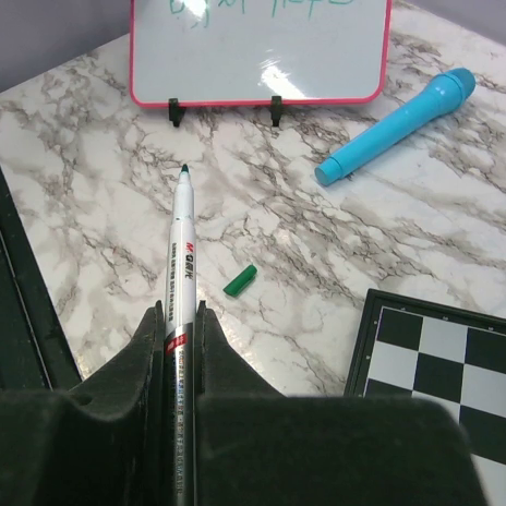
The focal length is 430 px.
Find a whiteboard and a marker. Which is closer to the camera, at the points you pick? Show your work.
Whiteboard: pixel (199, 51), depth ≈ 59.2 cm
Marker: pixel (180, 310), depth ≈ 13.3 cm
Comparison: 13.3 < 59.2
Answer: marker
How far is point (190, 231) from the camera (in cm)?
15.5
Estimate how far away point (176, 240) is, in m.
0.152
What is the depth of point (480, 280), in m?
0.414
